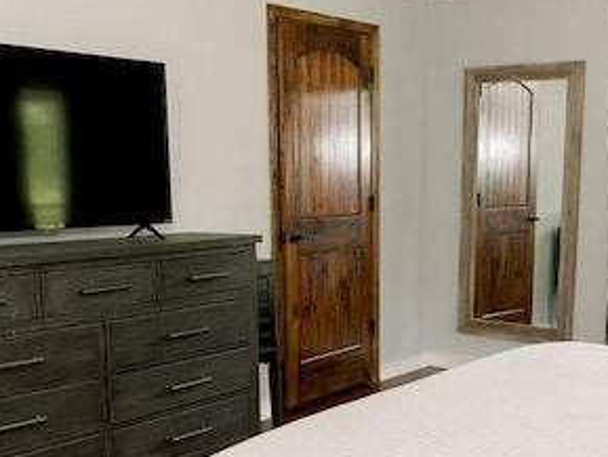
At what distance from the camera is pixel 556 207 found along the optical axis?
199 inches

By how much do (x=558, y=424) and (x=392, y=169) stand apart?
348cm

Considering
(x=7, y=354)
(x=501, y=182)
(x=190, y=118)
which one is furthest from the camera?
(x=501, y=182)

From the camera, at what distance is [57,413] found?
314cm

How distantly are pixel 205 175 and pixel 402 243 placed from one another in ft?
5.68

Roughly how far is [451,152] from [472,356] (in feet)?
4.41

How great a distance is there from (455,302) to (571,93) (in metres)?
1.52

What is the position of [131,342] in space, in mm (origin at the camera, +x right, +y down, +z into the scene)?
(-659, 442, 3358)

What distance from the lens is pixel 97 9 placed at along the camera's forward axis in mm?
3835

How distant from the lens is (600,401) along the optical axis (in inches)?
88.6

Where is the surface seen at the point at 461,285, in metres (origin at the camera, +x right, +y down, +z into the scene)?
(1.03, 0.37, 5.53)

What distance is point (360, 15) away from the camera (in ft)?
16.7

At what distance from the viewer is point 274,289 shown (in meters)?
4.62

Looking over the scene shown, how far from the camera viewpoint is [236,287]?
148 inches

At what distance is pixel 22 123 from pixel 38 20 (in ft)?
1.69

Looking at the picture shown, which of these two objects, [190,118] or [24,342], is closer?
[24,342]

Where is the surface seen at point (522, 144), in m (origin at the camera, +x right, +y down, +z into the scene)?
(1.34, -0.51, 5.20)

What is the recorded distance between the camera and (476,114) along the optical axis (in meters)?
5.39

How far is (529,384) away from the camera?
2.45 meters

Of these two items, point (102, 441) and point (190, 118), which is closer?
point (102, 441)

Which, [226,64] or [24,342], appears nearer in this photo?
[24,342]

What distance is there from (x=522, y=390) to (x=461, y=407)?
272mm

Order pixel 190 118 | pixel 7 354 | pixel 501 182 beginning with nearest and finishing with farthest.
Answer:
pixel 7 354
pixel 190 118
pixel 501 182
